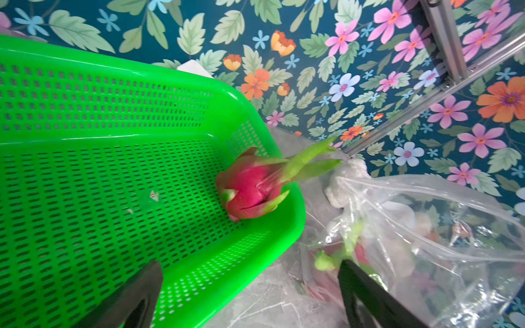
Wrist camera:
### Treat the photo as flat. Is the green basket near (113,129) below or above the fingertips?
above

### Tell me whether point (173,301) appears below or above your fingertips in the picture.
below

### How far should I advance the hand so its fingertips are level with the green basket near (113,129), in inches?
7.6 in

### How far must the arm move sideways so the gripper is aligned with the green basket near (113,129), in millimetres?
left: 198 mm

